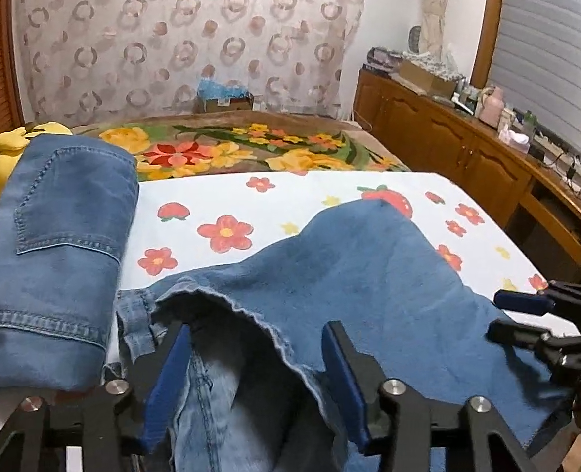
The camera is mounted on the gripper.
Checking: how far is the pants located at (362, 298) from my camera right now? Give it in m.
0.182 meters
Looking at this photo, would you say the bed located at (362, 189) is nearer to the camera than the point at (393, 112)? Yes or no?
yes
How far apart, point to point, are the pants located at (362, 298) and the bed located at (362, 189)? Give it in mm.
234 millimeters
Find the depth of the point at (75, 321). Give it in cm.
13.7 centimeters
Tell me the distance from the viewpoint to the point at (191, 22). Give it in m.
1.388 meters
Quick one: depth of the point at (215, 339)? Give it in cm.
12.3 centimeters
